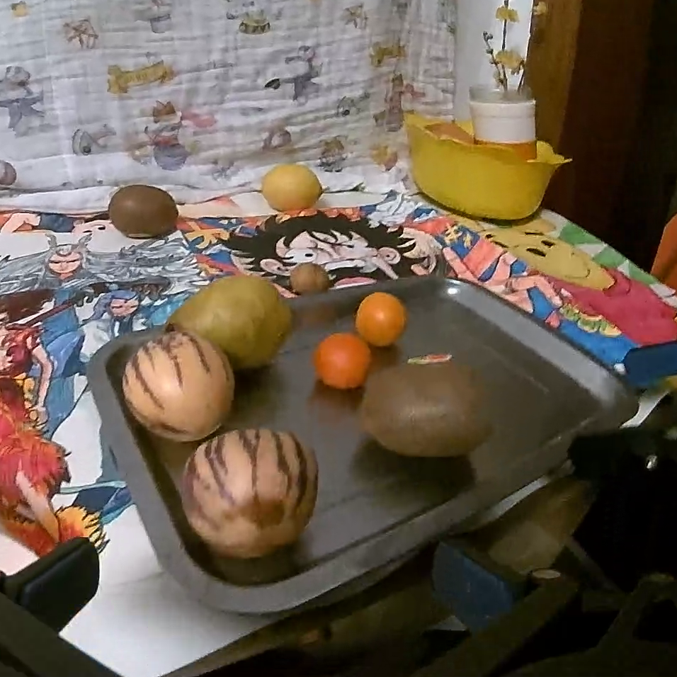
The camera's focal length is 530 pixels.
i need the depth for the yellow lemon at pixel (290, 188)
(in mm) 515 mm
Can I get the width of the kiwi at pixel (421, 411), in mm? 43 mm
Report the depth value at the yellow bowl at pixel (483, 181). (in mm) 524 mm
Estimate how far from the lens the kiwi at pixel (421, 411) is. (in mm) 231 mm
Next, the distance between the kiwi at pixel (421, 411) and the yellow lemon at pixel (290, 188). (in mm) 372 mm
